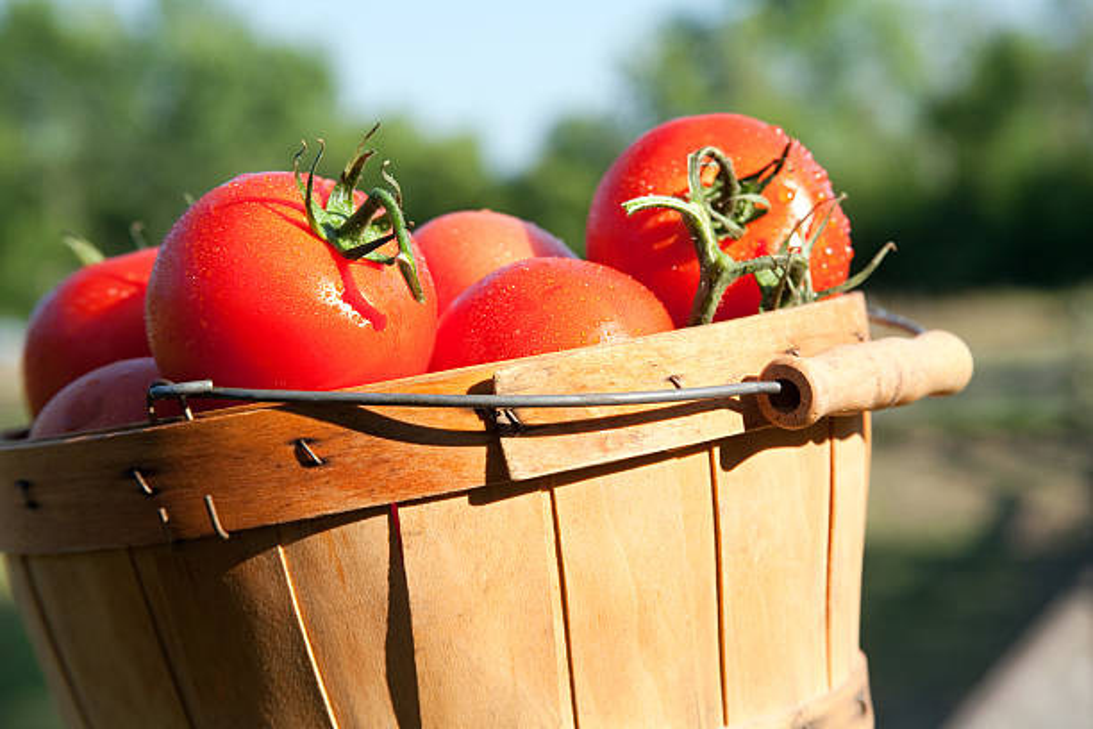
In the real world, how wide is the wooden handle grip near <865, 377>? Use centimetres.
Somewhere near 1.8 centimetres.
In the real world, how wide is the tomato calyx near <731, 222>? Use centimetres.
Somewhere near 5.8 centimetres.
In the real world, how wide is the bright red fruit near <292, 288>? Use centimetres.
Somewhere near 7.4 centimetres.
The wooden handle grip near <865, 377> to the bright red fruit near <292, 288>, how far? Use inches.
Approximately 6.1 inches.
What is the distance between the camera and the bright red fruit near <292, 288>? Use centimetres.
Depth: 41.5 centimetres.
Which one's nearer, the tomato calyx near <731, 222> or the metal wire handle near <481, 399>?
The metal wire handle, by the look of it.
